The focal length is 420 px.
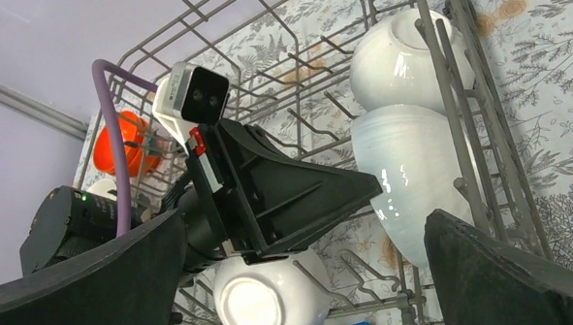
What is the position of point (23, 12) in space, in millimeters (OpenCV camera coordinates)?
(-457, -262, 749)

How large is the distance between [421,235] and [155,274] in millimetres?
173

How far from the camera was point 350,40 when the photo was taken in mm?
544

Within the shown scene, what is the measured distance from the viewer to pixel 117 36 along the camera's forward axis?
2.631ft

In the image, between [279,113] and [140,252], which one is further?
[279,113]

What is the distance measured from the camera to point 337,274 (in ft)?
1.479

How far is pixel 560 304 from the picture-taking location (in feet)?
0.221

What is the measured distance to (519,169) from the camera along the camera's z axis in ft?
1.232

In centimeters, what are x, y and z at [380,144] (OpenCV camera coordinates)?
(5.9, -1.1, 25.9)

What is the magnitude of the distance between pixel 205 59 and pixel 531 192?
62.1 centimetres

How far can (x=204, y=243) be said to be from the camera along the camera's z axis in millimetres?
294

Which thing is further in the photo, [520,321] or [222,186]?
[222,186]

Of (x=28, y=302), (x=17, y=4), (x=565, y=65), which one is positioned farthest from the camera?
(x=17, y=4)

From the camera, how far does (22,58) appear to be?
0.847 m

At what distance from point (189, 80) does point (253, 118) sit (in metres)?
0.337

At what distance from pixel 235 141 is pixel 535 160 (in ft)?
0.906

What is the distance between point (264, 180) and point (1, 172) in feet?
2.720

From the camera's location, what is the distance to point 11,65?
0.865m

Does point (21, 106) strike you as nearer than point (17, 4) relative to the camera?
No

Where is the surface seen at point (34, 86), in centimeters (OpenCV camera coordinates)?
(-54.1, -16.2, 92.2)

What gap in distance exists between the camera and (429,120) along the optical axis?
0.260m

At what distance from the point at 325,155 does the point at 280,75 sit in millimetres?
185

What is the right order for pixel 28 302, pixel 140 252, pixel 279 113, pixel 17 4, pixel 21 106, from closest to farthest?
pixel 28 302 < pixel 140 252 < pixel 279 113 < pixel 17 4 < pixel 21 106
